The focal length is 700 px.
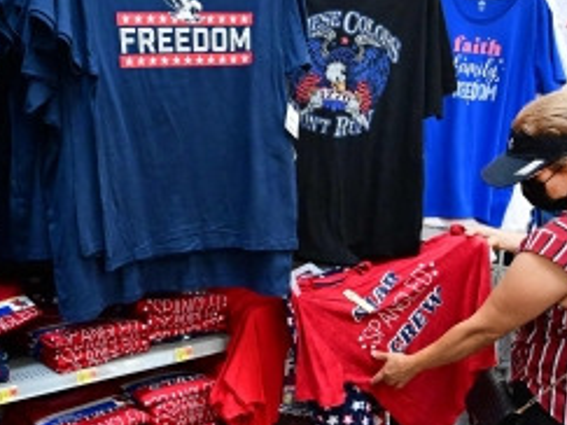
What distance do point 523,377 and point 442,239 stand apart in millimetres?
792

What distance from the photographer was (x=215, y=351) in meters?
2.49

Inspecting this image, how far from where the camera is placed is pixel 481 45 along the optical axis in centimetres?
293

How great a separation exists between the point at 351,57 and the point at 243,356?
1.10 metres

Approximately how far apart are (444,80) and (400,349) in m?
1.00

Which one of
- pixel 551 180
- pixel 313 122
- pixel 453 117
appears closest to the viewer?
pixel 551 180

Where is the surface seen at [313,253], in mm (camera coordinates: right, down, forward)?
(109, 148, 2469)

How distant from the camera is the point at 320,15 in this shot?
242cm

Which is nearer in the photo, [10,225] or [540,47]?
[10,225]

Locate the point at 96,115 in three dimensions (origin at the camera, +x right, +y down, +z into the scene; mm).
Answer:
(-497, -252, 1948)

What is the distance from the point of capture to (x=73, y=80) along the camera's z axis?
77.2 inches

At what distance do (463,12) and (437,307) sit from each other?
1.20m

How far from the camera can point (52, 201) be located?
6.57 feet

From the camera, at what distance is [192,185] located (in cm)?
216

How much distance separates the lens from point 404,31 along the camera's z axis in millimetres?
2524

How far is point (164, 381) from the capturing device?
2.51m

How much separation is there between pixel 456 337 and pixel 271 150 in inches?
31.5

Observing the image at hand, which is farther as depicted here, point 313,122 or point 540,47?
point 540,47

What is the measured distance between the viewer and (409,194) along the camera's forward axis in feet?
8.50

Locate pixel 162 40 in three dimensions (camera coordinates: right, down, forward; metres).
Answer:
(-0.34, -0.47, 2.06)

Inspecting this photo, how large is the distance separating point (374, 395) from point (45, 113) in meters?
1.47

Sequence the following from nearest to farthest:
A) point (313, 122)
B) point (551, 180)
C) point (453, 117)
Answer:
point (551, 180)
point (313, 122)
point (453, 117)

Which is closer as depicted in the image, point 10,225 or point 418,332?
point 10,225
